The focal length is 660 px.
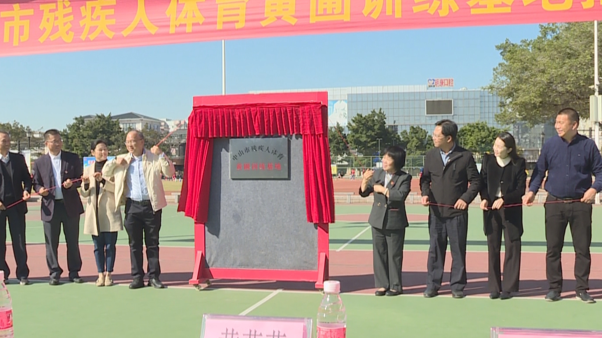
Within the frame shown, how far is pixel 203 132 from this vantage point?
7122 mm

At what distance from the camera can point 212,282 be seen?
7.79m

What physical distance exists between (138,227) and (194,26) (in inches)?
91.6

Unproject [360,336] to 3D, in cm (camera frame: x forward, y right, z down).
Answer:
(508, 46, 130)

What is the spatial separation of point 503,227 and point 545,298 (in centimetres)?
82

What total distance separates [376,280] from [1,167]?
4577 mm

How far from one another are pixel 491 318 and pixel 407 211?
14514mm

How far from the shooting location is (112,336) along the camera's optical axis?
507 cm

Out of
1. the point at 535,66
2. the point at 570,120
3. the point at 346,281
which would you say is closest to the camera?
the point at 570,120

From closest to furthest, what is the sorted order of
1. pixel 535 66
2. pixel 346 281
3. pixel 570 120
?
1. pixel 570 120
2. pixel 346 281
3. pixel 535 66

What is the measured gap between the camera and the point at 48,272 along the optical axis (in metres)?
8.68

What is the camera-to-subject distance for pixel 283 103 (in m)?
6.95

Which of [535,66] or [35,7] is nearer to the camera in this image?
[35,7]

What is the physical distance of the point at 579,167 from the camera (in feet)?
21.7

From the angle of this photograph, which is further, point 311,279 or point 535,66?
point 535,66

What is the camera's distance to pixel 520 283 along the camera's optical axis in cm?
782

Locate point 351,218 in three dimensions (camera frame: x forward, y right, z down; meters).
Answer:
(18.01, 1.36, 1.36)

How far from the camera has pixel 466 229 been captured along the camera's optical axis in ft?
22.1

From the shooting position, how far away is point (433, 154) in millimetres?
7171

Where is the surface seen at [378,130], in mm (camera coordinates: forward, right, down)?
(80153, 9341, -4637)

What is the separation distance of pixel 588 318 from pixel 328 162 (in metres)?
2.79

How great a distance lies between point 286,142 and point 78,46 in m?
2.47

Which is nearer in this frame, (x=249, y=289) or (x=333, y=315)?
(x=333, y=315)
